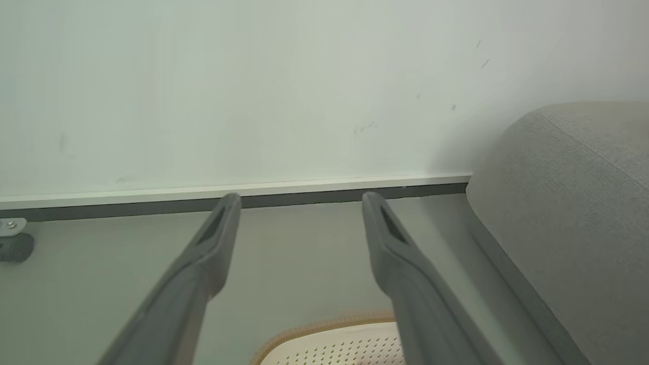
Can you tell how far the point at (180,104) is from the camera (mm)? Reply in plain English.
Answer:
The camera sees the point at (180,104) at a depth of 527 millimeters.
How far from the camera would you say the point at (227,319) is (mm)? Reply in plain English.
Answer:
Measured from the camera, the point at (227,319) is 511 millimeters away.
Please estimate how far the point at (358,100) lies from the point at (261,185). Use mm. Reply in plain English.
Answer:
The direct distance between the point at (358,100) and the point at (261,185) works out to 272 millimeters.
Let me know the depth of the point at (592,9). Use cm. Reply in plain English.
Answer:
The distance from the camera to the point at (592,9) is 59.3 centimeters.
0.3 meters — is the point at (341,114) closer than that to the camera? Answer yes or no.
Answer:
no
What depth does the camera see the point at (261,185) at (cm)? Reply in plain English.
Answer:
The estimated depth of the point at (261,185) from the camera is 68.1 centimeters.
